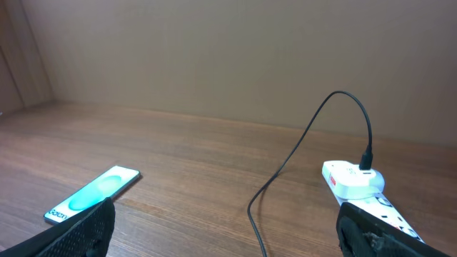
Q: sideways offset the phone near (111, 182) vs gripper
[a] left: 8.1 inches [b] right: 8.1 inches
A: [a]
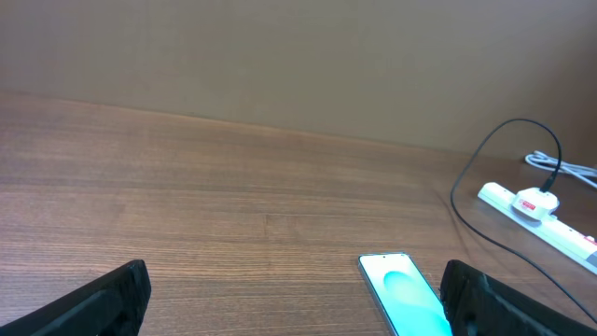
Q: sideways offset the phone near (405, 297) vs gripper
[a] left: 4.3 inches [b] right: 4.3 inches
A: [b]
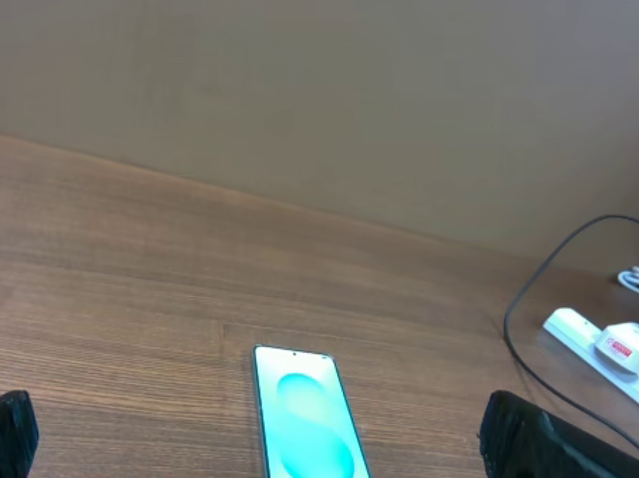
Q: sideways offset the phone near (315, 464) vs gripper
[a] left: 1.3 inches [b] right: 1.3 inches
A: [b]
